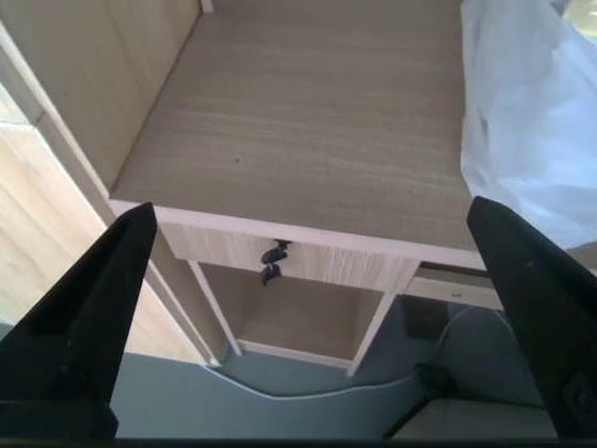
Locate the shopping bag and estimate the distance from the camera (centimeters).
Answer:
(551, 137), 31 centimeters
